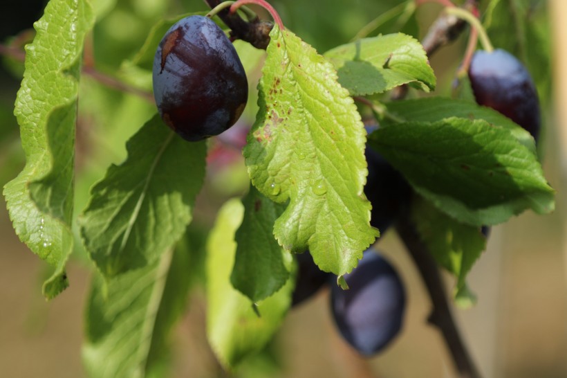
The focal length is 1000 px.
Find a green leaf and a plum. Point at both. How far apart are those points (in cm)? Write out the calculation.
Green leaf: at (310, 155), depth ~ 29.8 cm
Plum: at (198, 79), depth ~ 30.0 cm
Offset in the image plane ~ 4.0 cm
Depth offset = 30.0 - 29.8 = 0.2 cm
Total distance = sqrt(offset in the image plane**2 + depth offset**2) = sqrt(4.0**2 + 0.2**2) = 4.0 cm
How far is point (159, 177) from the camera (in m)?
0.360
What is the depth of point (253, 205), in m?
0.353
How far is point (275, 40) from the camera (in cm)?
30.4
